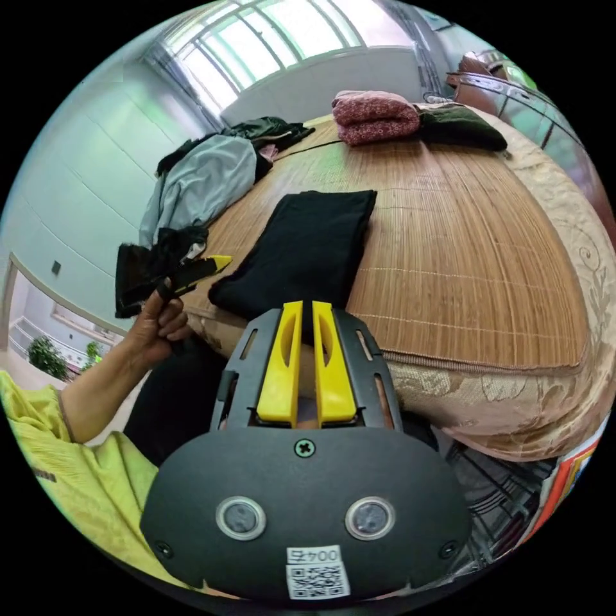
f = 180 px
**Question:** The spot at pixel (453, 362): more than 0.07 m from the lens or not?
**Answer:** yep

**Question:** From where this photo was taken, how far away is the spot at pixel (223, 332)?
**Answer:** roughly 0.298 m

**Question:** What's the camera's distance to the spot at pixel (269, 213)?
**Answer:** roughly 0.402 m

